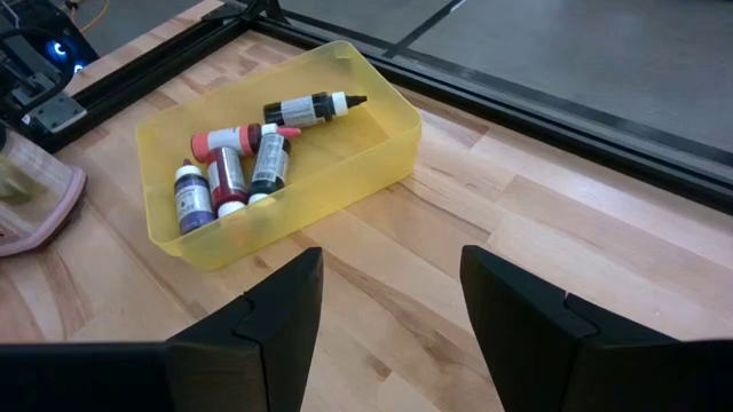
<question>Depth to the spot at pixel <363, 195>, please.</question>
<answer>About 374 mm from the camera.</answer>
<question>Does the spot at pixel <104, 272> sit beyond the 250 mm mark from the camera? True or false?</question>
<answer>true</answer>
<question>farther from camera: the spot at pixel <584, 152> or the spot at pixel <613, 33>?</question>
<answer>The spot at pixel <613, 33> is further away.</answer>
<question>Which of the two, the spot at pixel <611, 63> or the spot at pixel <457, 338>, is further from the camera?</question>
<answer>The spot at pixel <611, 63>, I'd say.</answer>
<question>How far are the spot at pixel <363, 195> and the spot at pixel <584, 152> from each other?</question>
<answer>approx 223 mm</answer>
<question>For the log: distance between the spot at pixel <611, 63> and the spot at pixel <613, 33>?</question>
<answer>Around 285 mm, point to point.</answer>
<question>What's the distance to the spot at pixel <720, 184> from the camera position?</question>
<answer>Depth: 314 mm.</answer>
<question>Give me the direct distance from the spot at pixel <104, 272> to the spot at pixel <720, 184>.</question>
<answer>Approximately 572 mm.</answer>
